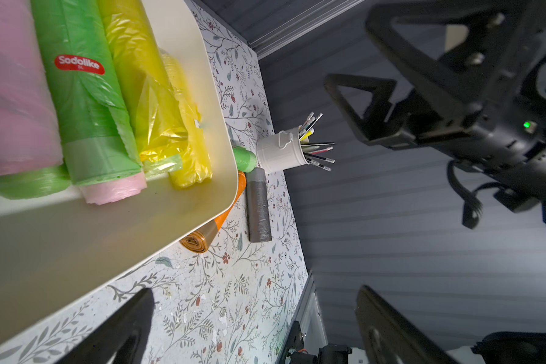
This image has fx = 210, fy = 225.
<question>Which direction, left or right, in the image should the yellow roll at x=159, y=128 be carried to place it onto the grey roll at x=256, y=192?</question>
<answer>Right.</answer>
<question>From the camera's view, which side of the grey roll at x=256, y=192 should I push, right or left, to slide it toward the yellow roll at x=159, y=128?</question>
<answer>Right.</answer>
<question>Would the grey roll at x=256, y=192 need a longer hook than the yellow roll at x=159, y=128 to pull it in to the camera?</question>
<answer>Yes.</answer>
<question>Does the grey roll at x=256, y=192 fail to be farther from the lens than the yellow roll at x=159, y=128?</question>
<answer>No.</answer>
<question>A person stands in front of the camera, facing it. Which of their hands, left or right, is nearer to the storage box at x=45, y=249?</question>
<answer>Right.</answer>
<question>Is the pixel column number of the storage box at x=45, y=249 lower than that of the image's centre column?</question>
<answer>Yes.</answer>
